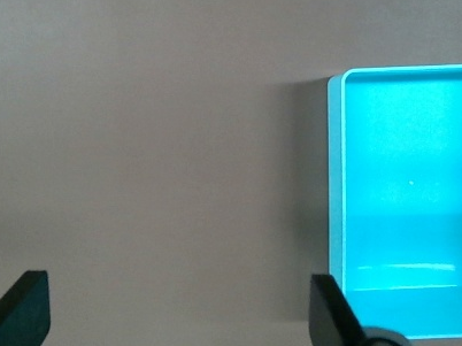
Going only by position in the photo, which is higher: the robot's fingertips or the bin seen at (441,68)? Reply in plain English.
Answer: In the photo, the bin seen at (441,68) appears higher than the robot's fingertips.
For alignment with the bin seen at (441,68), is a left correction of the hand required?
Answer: no
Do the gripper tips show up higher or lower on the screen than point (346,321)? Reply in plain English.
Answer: The gripper tips are higher in the frame.
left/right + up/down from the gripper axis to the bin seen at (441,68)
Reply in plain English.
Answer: Aligning the claw with the bin seen at (441,68) in the tool frame takes 26.9 cm right and 7.9 cm up.
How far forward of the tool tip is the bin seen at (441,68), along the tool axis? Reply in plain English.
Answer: The fingertips would come level with the bin seen at (441,68) after a forward move of 33.8 cm.
